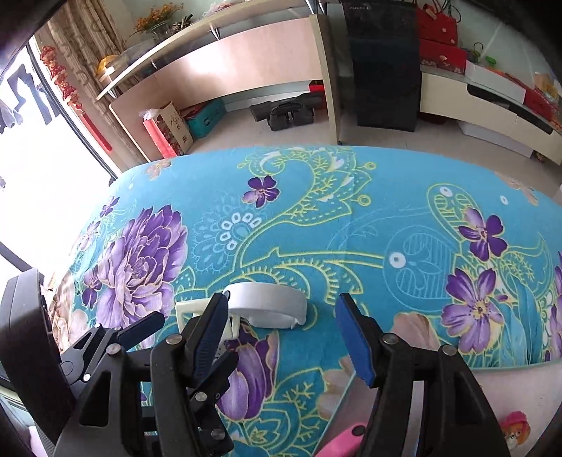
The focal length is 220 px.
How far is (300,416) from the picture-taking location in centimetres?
12.2

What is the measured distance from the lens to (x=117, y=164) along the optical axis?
1.100 m

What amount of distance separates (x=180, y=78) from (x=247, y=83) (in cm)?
50.1

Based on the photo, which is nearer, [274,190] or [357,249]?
[357,249]

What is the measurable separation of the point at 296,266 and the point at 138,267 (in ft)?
0.682

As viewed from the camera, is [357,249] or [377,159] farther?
[377,159]

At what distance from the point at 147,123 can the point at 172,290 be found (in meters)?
1.294

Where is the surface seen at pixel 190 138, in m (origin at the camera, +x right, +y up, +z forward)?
(-0.611, 0.701, 1.255)

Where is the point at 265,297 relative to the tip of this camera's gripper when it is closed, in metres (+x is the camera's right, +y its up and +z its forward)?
(-0.010, 0.001, 0.004)

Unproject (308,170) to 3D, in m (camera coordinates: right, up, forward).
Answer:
(0.032, 0.080, 0.231)

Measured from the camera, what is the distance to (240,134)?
118.4 cm

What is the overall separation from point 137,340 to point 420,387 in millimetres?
234

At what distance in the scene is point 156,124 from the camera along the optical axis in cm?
98.2

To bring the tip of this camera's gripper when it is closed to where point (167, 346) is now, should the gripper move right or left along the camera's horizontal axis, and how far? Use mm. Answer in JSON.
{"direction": "left", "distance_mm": 44}

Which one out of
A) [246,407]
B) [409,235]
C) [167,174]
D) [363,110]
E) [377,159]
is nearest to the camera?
[246,407]

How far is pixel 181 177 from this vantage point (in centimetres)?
30.9

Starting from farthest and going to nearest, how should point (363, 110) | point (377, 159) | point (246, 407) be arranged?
point (363, 110), point (377, 159), point (246, 407)

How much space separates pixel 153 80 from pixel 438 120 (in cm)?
186.8

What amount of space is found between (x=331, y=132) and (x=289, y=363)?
88.4 centimetres

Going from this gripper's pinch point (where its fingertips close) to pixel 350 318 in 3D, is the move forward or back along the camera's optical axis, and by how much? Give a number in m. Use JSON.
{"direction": "back", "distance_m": 0.036}

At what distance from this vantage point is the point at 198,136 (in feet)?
4.241

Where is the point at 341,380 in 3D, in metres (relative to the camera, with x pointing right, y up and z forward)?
(0.045, -0.101, 0.130)

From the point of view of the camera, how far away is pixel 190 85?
108.8cm

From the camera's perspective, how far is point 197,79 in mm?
1046

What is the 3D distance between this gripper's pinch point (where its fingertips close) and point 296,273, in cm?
5.4

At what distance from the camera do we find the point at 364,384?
12.1cm

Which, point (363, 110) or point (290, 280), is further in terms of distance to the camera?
point (363, 110)
